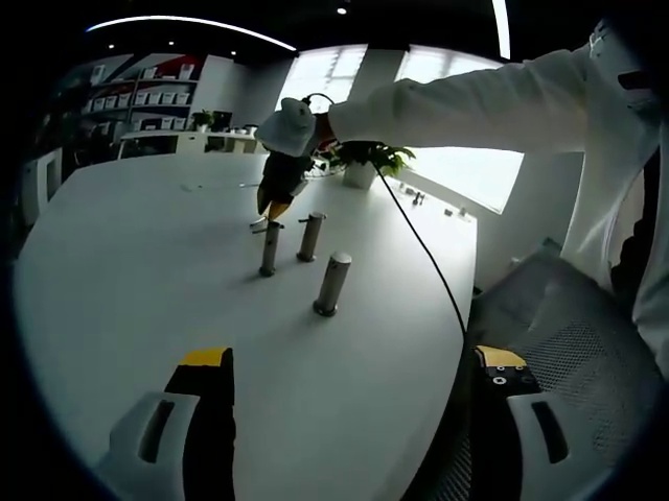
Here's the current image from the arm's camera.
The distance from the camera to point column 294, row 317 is 0.204 metres.
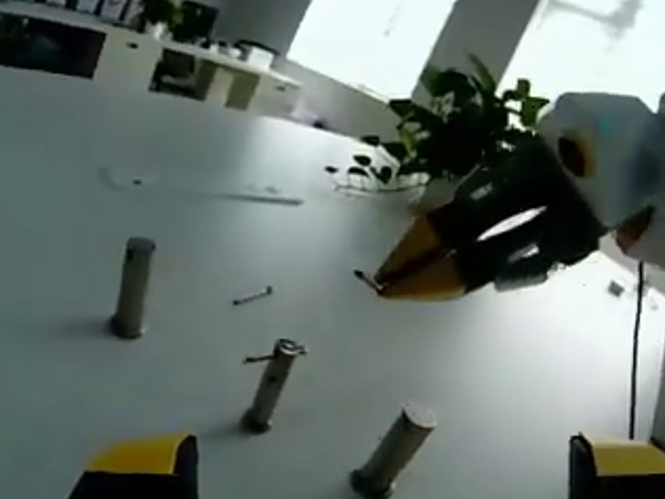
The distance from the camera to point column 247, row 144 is 0.860 metres.
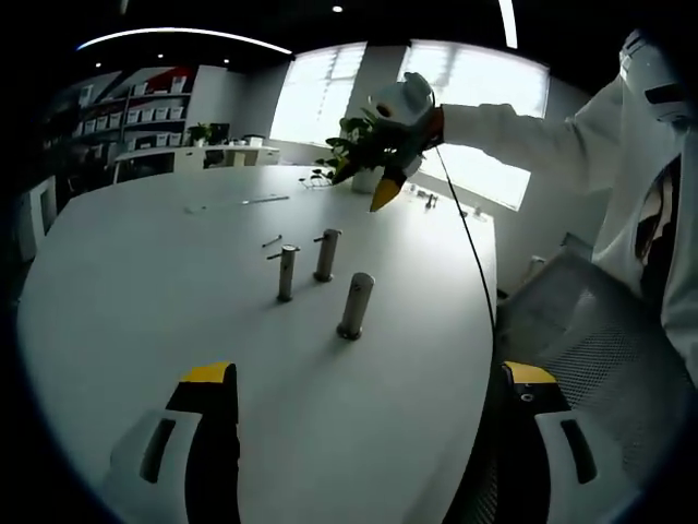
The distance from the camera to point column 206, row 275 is 0.236 metres.
